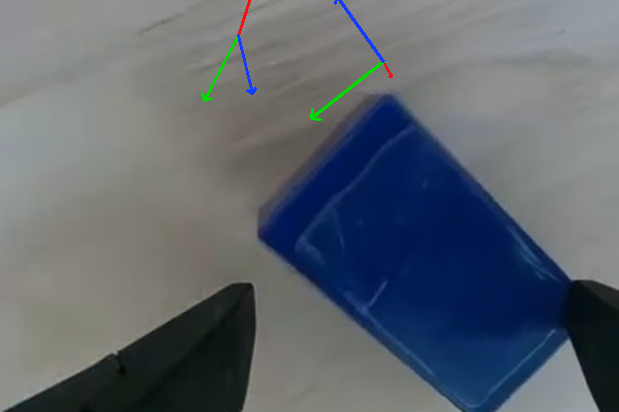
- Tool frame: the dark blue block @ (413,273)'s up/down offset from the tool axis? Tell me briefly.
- A correction of 1.0 centimetres up.
